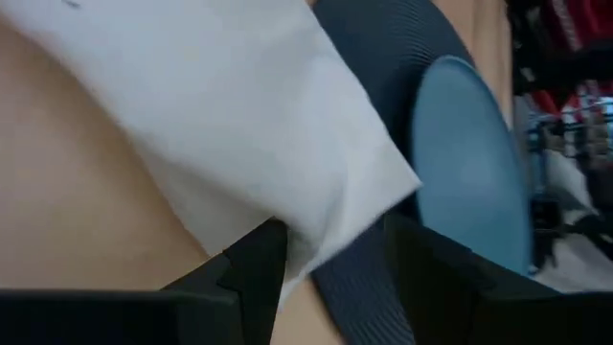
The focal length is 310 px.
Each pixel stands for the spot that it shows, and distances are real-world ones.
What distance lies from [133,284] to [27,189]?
0.162 feet

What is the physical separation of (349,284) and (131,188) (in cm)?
13.8

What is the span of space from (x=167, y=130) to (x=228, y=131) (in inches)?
0.96

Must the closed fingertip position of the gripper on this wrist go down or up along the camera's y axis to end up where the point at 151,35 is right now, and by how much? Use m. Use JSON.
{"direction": "up", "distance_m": 0.075}

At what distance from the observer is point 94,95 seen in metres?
0.112

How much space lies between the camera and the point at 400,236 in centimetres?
9.1

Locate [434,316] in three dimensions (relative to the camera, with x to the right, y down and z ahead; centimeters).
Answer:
(3.0, 3.4, 7.4)

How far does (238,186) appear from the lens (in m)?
0.125

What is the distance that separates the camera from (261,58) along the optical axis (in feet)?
0.505

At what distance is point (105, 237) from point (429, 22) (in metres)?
0.369

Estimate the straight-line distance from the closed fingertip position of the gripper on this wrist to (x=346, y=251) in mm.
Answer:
98

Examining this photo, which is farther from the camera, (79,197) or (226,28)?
(226,28)

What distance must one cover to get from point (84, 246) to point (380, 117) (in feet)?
0.682

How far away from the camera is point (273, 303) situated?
3.31 inches

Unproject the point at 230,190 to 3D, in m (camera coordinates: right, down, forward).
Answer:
(-0.032, 0.006, 0.124)

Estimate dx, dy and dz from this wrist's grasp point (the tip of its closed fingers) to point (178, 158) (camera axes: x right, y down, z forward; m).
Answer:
(-0.061, -0.026, 0.010)

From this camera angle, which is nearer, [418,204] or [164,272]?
[164,272]

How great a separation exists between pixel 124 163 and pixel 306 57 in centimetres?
10.6

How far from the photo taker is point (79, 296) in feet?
0.113

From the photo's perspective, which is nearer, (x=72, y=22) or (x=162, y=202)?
(x=72, y=22)

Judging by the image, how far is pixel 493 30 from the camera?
535 mm

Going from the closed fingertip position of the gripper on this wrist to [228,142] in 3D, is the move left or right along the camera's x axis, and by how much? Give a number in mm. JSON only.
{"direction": "left", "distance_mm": 44}

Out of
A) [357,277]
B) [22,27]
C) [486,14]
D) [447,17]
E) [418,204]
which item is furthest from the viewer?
[486,14]

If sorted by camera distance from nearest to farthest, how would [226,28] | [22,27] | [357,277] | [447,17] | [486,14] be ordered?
[22,27], [226,28], [357,277], [447,17], [486,14]

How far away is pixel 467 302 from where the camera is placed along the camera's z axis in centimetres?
6.1

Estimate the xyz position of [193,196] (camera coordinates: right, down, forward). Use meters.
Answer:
(-0.047, 0.009, 0.125)

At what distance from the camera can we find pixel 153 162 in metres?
0.121
